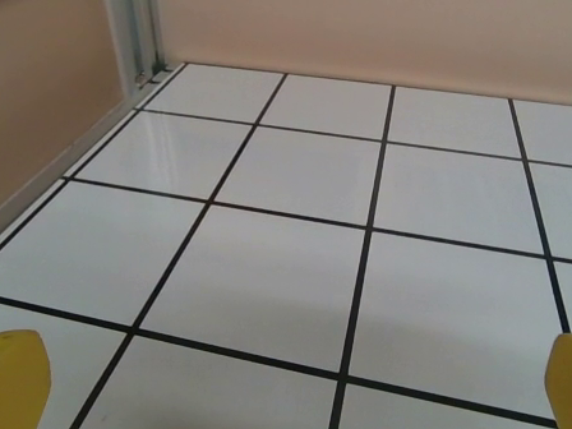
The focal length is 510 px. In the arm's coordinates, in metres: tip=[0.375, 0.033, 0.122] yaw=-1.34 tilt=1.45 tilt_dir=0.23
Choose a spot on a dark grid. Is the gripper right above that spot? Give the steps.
Dark grid: pixel (341, 378)
Going straight down, the gripper lands: below the image
Error right in the image: about 0.022 m
Error up in the image: about 0.074 m
Image right, in the arm's axes = (cos(yaw), sin(yaw)) = (cos(-1.34), sin(-1.34)) = (0.229, -0.973)
Image up, in the arm's axes = (-sin(yaw), cos(yaw)) = (0.973, 0.229)
Move = error right * image right + error up * image up = 0.022 * (0.229, -0.973) + 0.074 * (0.973, 0.229) = (0.077, -0.004) m
Goal = tip + move = (0.375, 0.033) + (0.077, -0.004) = (0.452, 0.029) m
Length of the move = sqrt(0.077^2 + (-0.004)^2) = 0.077 m
Lined up (within 0.02 m)? 0.077 >= 0.02, so no
